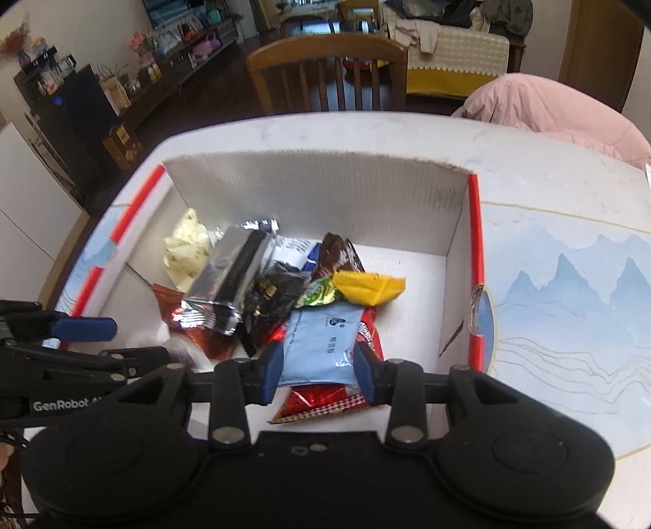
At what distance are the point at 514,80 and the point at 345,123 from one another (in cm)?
42.4

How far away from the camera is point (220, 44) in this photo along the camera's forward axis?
110.97 inches

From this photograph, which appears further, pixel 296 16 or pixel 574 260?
pixel 296 16

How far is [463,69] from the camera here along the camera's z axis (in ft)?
4.276

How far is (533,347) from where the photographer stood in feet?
0.716

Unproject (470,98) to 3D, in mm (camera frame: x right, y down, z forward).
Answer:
(348, -415, 551)

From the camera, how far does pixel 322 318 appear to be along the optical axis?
0.737ft

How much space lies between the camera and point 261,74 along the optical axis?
2.359 feet

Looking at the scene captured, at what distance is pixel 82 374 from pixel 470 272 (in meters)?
0.205

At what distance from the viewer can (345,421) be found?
21.6cm

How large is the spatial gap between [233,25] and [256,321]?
453.7 centimetres

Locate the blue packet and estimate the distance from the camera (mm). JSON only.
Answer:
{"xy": [322, 346], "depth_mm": 198}

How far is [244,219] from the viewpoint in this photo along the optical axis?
12.00 inches

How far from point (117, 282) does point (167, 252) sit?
0.055 meters

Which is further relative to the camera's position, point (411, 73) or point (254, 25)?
point (254, 25)

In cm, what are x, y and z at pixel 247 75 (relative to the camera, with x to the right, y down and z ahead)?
(-69.3, -193.9, 239.4)

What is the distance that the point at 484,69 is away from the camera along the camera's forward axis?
1.252 metres

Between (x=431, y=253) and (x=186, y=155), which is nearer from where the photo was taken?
(x=186, y=155)
